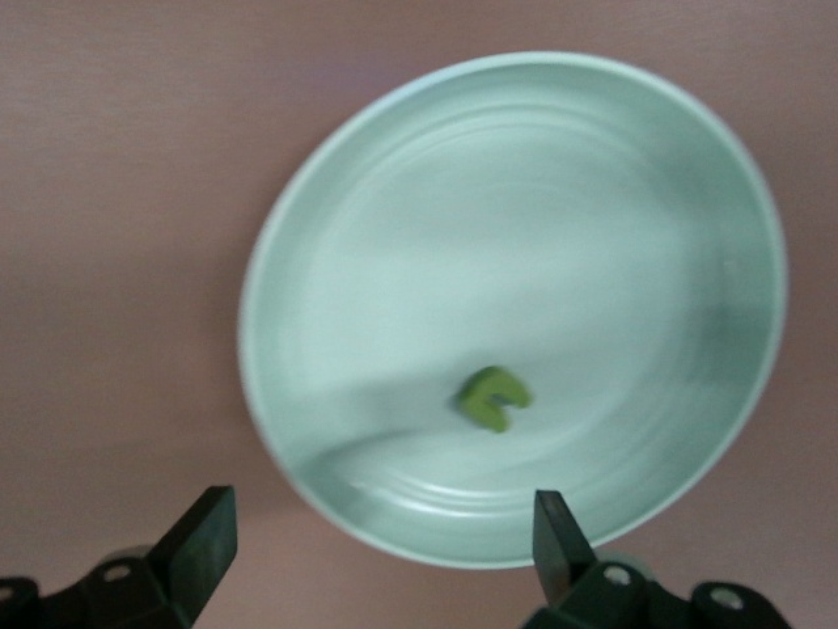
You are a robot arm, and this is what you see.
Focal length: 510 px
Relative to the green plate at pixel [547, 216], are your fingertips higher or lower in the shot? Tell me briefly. The fingertips are lower in the shot.
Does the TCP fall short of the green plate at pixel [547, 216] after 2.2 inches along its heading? no
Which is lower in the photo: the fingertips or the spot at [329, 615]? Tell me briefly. In the photo, the spot at [329, 615] appears lower than the fingertips.
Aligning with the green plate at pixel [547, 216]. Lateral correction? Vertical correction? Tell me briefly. Move 2 inches right and 4 inches up to align with the green plate at pixel [547, 216].
